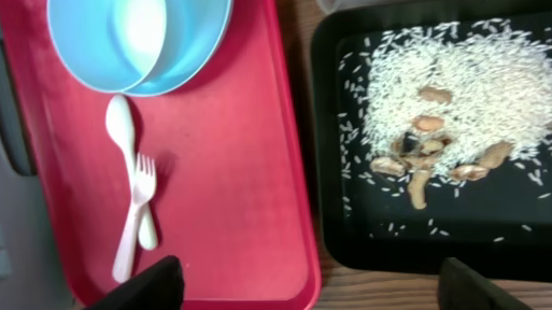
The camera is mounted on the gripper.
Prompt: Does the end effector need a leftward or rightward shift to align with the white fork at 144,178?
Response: left

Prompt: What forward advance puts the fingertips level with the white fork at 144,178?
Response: 220mm

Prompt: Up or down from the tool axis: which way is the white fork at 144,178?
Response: down

